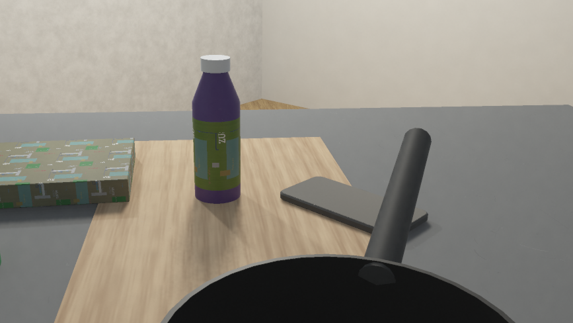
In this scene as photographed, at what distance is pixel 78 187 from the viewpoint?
2.018 ft

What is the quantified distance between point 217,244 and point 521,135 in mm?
555

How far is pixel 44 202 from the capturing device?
24.16 inches

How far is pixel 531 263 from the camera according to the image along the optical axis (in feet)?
1.738

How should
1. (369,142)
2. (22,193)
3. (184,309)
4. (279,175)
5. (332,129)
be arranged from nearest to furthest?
(184,309) → (22,193) → (279,175) → (369,142) → (332,129)

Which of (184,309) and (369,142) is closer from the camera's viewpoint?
(184,309)

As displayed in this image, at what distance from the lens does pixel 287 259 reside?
0.331 metres

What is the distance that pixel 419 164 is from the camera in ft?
1.403

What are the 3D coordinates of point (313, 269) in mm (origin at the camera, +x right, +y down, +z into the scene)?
(15, 61, 337)

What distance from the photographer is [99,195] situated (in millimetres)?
622

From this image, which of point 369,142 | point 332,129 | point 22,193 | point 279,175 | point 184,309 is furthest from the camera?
point 332,129

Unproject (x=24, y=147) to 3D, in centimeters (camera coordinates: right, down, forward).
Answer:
(-31.2, -1.6, 70.9)

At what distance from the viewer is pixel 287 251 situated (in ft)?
1.760

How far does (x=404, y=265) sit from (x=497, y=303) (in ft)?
0.597

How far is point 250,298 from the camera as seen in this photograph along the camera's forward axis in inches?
12.92

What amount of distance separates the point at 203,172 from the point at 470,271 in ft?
0.917

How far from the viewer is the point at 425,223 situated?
0.602m

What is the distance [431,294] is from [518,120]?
73.3 centimetres

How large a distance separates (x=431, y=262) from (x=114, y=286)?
0.886 feet

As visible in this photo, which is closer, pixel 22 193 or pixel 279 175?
pixel 22 193

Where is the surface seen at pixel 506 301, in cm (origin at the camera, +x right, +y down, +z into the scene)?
(17.4, 11.0, 47.2)

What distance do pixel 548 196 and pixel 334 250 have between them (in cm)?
28.8

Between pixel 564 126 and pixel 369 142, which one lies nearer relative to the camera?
pixel 369 142
